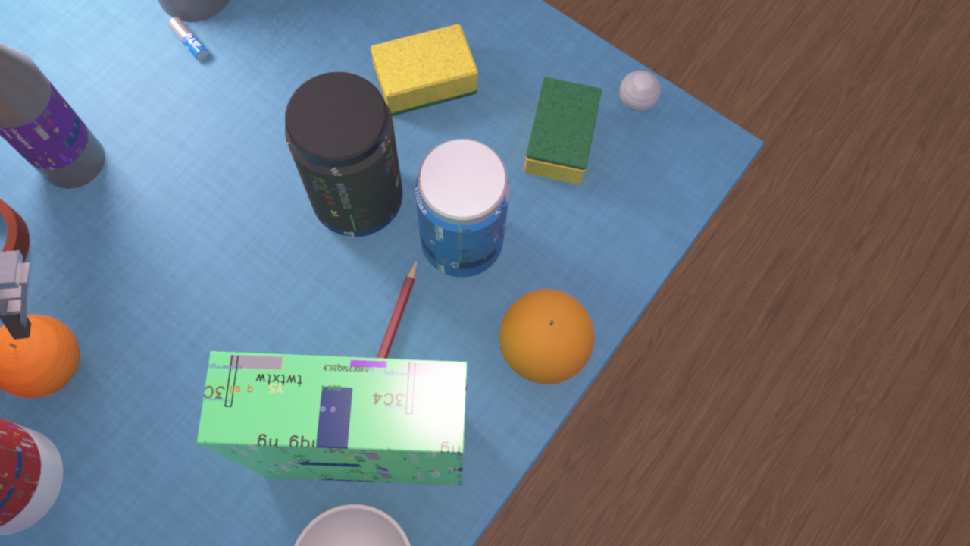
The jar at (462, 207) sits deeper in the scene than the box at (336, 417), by 12cm.
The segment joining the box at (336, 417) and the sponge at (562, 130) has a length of 38cm.
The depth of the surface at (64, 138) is 74cm.
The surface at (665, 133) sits 84cm from the camera.
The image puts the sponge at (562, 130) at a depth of 80cm.
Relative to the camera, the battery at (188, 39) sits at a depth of 84cm.
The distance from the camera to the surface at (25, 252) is 77cm.
